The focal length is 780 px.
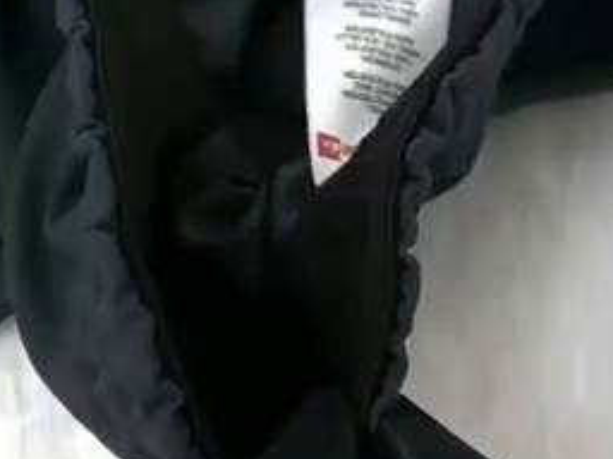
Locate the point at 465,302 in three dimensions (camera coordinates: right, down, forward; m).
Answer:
(0.037, 0.017, 0.179)

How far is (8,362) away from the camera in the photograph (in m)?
0.19

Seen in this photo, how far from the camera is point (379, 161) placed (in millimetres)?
113

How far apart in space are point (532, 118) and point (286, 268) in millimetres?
90

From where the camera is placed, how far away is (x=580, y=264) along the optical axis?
17.7 centimetres

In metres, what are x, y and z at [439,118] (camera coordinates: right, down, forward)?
(0.018, -0.015, 0.111)

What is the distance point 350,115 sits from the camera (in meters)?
0.13

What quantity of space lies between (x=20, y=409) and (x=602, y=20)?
6.43 inches

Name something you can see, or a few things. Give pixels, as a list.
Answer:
- white label (372, 15)

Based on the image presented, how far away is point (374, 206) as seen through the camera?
0.11 m

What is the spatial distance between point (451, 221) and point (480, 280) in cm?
1.6

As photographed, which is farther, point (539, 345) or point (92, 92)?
point (539, 345)

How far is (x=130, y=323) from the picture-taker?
0.11 meters

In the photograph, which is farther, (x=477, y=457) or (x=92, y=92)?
(x=92, y=92)

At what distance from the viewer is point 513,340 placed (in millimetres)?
176

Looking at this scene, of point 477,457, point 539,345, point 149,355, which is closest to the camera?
point 477,457

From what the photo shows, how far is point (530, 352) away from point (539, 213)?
32mm

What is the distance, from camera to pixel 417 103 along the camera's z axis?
11.4 centimetres
